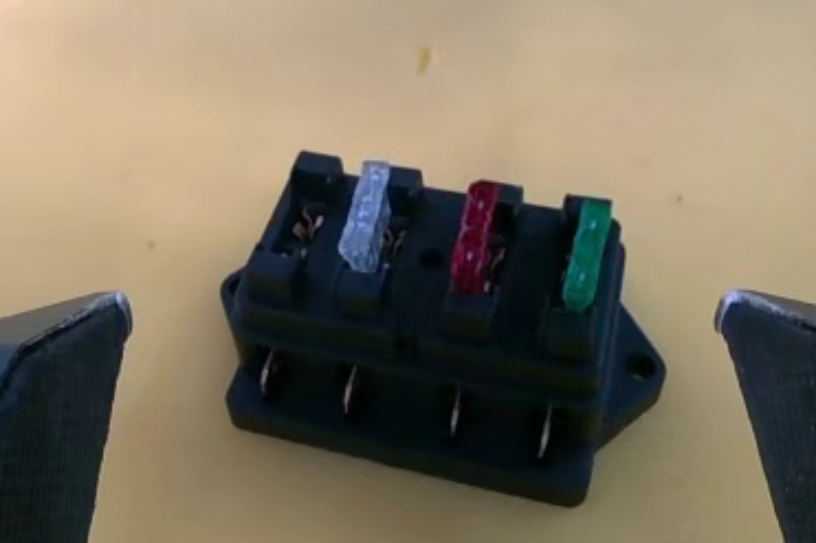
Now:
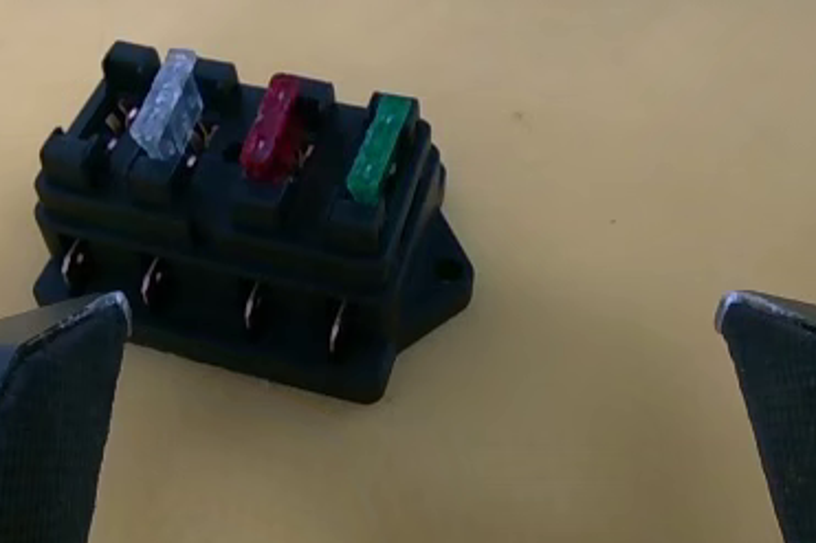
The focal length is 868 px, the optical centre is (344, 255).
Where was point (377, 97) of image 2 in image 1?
[573, 201]
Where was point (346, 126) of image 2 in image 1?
[537, 228]
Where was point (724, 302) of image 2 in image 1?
on the gripper
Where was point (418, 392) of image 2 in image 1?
[617, 491]
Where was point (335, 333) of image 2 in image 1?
[545, 439]
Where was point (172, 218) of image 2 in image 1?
[379, 330]
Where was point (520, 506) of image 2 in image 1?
out of view
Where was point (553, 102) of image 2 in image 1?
[711, 182]
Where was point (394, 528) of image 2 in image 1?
out of view
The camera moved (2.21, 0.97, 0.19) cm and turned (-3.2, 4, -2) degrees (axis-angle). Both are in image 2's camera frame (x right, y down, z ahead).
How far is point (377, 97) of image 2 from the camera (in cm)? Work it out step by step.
Match in image 1: (573, 201)
Lens distortion: small
With the camera's turn undone = (573, 201) rotated by (3.2, -4, 2) degrees = (513, 160)
Shift in x = 513 - 377 = 136 px
Pixels from centre = 513 - 344 = 169 px
Depth = (focal length * move right - pixels from centre * move ahead) / shift = (868 * 2.21 - 169 * 0.19) / 136 = (1918.28 - 32.11) / 136 = 1886.17 / 136 = 13.9 cm
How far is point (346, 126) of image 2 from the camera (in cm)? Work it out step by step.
Match in image 1: (537, 228)
Lens distortion: small
With the camera's turn undone = (537, 228) rotated by (3.2, -4, 2) degrees = (476, 186)
Shift in x = 476 - 346 = 130 px
Pixels from centre = 476 - 344 = 132 px
Depth = (focal length * move right - pixels from centre * move ahead) / shift = (868 * 2.21 - 132 * 0.19) / 130 = (1918.28 - 25.08) / 130 = 1893.2 / 130 = 14.6 cm
